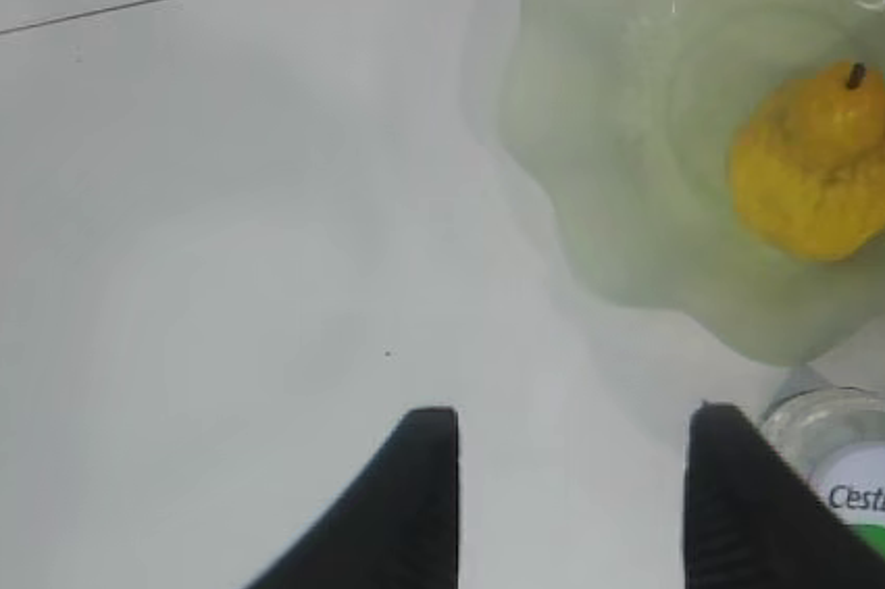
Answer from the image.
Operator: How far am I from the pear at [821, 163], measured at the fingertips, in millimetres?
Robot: About 265 mm
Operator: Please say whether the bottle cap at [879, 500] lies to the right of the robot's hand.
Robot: Yes
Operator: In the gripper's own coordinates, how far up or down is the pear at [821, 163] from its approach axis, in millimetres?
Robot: Down 41 mm
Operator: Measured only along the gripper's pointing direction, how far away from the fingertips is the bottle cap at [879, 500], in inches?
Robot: About 3.8 in
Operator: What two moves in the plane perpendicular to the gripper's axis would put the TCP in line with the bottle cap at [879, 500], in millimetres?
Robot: Right 73 mm and down 74 mm
